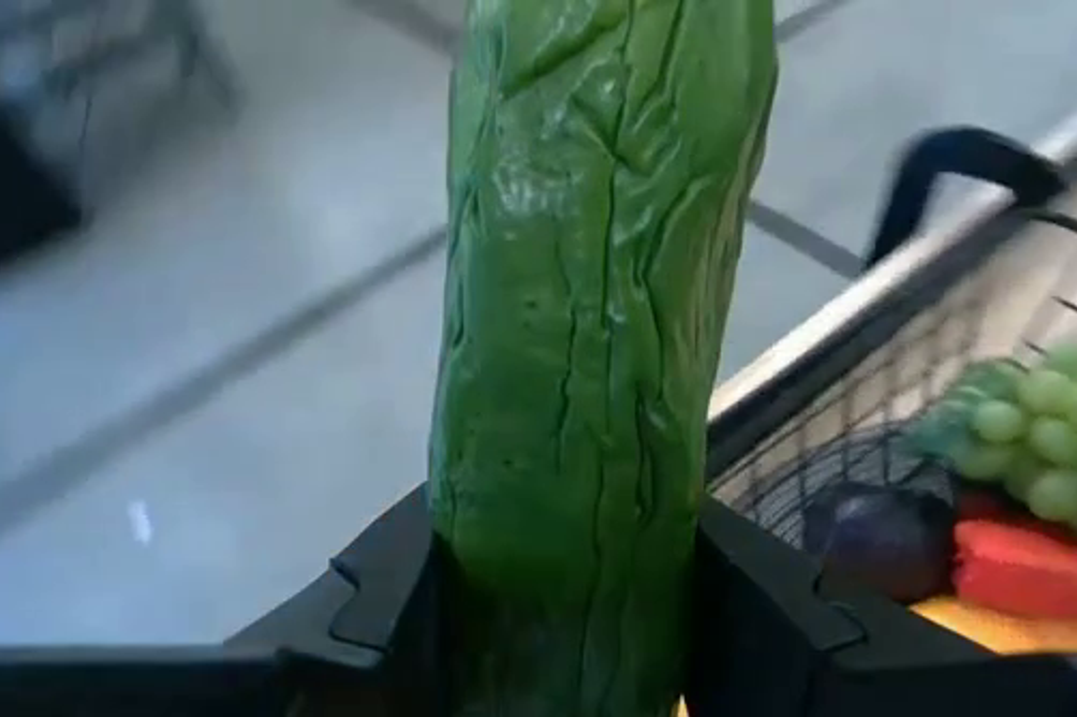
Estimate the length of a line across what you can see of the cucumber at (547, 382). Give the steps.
Physical span ≈ 3.0 cm
Opposite edges: (438, 376), (708, 392)
Apparent span = sqrt((708 - 438)^2 + (392 - 376)^2) = 270 px
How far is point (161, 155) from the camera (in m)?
2.472
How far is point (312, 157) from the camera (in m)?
2.280
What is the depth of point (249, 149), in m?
2.390
